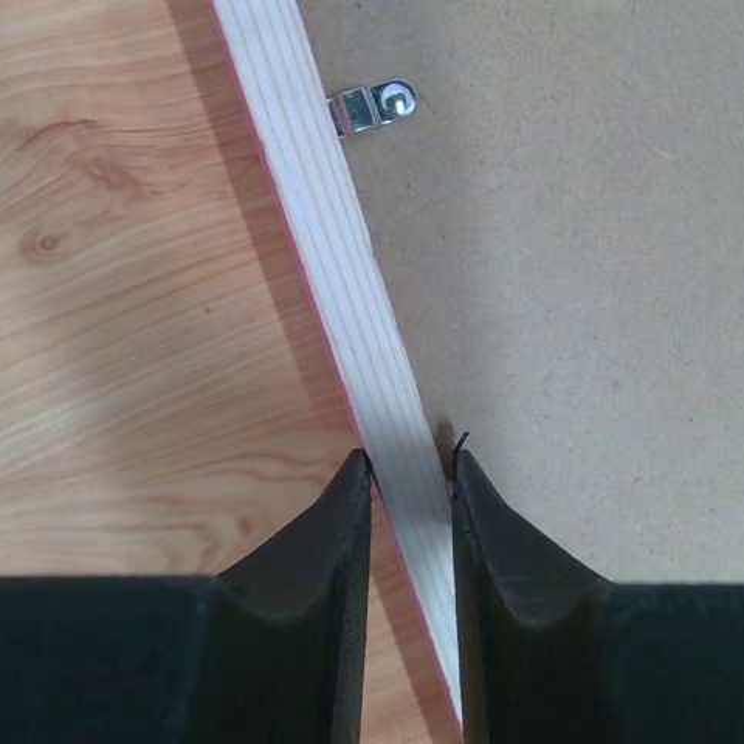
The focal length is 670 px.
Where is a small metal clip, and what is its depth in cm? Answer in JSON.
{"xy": [365, 107], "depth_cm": 13.6}
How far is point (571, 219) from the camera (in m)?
0.15
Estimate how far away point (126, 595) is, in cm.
3.4
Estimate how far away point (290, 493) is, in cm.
15.5
